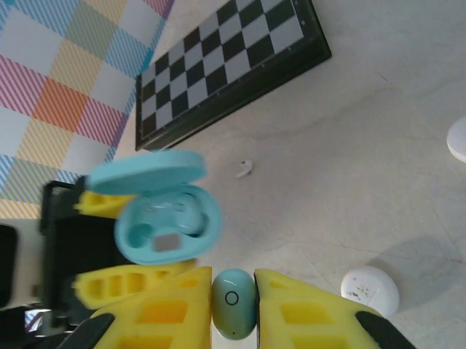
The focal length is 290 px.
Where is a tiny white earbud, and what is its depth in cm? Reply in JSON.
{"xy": [245, 167], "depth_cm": 39.9}
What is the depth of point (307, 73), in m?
0.39
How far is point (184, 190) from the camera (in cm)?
15.4
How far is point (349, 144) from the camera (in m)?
0.33
